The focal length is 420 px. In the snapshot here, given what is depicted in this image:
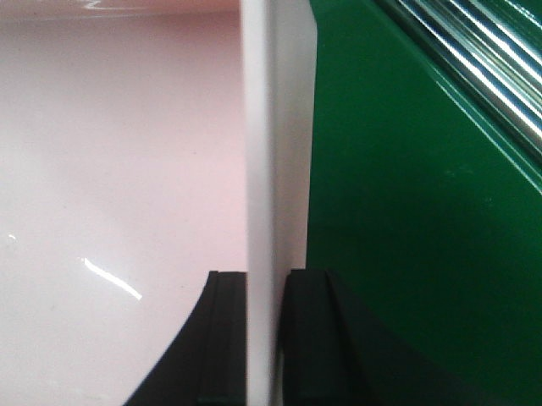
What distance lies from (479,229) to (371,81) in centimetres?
17.4

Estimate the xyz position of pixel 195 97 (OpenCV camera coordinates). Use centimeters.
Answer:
(-3.5, -4.4, 20.0)

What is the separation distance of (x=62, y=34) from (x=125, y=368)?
0.17 m

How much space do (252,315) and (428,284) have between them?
1.017 feet

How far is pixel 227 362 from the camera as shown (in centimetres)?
7.4

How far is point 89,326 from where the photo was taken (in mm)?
213

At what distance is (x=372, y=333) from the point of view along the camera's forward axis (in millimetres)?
79

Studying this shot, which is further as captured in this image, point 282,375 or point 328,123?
point 328,123

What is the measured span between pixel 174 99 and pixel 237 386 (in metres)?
0.15

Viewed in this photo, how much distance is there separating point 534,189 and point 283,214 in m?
0.32

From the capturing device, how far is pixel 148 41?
0.20 metres

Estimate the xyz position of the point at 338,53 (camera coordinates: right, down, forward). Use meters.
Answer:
(0.073, -0.143, 0.436)

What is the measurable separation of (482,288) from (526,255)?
0.04 meters

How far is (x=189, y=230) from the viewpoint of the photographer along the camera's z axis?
0.698 ft

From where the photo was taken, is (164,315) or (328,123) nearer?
(164,315)

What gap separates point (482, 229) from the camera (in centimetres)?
35.4

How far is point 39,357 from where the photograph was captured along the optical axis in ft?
0.71

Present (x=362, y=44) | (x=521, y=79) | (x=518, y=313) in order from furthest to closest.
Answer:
(x=362, y=44), (x=521, y=79), (x=518, y=313)

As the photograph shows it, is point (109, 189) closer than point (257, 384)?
No

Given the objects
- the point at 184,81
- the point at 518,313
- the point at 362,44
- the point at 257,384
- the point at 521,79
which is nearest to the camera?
the point at 257,384

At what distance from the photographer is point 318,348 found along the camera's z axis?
0.08 meters

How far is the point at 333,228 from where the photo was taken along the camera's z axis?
380 millimetres

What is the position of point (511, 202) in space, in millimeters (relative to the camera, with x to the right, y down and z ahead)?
(204, 11, 353)
